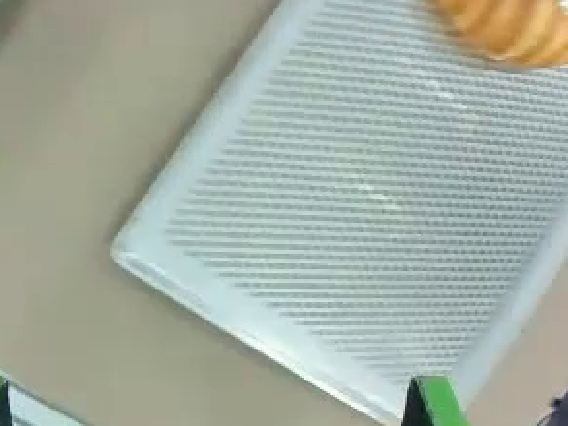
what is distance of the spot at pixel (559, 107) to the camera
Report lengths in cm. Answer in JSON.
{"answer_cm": 53.2}

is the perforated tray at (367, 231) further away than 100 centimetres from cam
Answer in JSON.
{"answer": false}

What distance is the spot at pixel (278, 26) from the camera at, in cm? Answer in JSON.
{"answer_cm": 45.6}

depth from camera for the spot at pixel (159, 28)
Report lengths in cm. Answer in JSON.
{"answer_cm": 43.5}

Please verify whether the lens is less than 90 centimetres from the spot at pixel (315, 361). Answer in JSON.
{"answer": true}

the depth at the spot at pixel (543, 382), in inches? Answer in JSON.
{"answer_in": 23.1}

